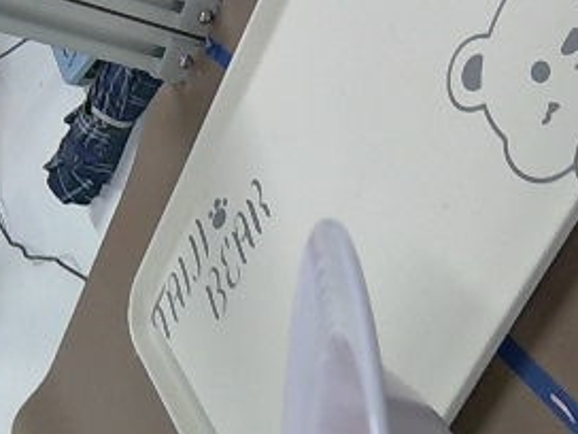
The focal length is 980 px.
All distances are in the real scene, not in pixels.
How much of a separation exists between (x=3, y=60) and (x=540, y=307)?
39.26 inches

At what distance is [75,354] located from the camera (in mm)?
723

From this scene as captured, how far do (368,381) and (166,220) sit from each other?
45.9 centimetres

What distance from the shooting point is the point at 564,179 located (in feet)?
1.287

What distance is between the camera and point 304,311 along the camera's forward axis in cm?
32.9

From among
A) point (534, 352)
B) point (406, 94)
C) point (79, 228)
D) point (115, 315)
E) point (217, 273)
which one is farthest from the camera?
point (79, 228)

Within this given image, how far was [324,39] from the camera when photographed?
535 millimetres

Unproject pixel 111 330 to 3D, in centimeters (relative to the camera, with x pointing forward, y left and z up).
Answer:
(68.6, 12.3, -7.9)

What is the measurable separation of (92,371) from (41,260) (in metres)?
0.394

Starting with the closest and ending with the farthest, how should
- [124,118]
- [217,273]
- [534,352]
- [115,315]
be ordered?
[534,352], [217,273], [115,315], [124,118]

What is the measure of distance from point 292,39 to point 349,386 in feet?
1.071

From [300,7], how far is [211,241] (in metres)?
0.150

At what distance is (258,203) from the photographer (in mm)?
564

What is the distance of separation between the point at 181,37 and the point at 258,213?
0.138 m

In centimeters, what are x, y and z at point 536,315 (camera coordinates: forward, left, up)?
(39.8, -10.1, -4.0)

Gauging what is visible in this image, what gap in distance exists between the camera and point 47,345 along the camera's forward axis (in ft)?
3.373

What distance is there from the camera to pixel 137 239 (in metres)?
0.673

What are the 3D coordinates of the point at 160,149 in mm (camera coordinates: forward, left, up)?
(665, 86, 45)

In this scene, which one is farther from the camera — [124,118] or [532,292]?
[124,118]

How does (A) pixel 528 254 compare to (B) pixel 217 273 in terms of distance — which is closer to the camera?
(A) pixel 528 254

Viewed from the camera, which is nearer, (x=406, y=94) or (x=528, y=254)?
(x=528, y=254)

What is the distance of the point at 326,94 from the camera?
1.728 ft

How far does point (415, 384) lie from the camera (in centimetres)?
44.4
